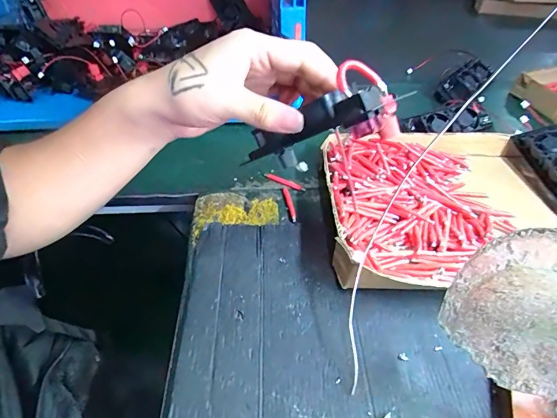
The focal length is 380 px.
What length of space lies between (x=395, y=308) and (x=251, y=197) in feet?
0.68

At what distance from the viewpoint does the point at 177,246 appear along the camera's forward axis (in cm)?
55.4

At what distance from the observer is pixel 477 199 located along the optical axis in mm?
435

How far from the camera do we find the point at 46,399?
1.102ft

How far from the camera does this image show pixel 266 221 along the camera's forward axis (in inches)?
16.68

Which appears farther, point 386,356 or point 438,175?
point 438,175

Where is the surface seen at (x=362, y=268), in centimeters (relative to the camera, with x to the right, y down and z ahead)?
(6.9, 4.9, 31.5)

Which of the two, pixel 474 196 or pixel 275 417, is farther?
pixel 474 196

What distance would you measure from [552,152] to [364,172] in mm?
216

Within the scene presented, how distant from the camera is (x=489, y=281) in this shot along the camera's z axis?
0.22 m

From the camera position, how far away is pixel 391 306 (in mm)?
337

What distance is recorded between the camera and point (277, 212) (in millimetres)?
437

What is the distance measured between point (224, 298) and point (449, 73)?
0.54 metres

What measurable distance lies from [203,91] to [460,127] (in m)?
0.39

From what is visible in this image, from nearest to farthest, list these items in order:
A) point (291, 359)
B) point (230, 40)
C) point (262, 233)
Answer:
1. point (230, 40)
2. point (291, 359)
3. point (262, 233)

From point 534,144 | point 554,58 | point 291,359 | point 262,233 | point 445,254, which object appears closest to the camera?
point 291,359

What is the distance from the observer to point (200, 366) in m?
0.30

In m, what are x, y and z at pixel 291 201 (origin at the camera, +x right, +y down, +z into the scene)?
(0.015, -0.009, 0.443)

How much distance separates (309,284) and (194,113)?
184mm

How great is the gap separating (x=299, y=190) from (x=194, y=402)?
257 mm

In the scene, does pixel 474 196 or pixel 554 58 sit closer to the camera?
pixel 474 196

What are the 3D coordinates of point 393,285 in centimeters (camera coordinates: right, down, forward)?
(9.6, 6.4, 32.1)

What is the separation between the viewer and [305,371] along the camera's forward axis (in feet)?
0.97
